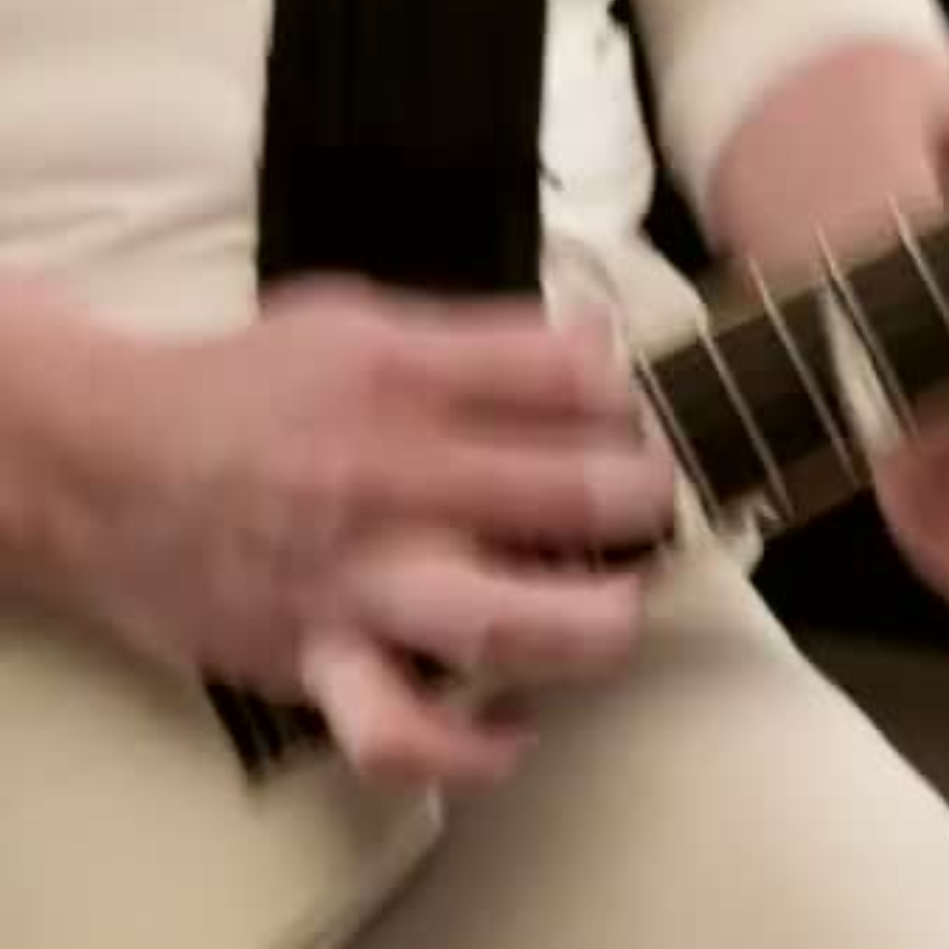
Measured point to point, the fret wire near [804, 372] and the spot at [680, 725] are 86 mm apart.
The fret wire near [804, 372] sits 981 mm from the camera.
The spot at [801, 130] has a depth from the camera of 1087 mm.
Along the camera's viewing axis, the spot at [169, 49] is 1014 mm out.
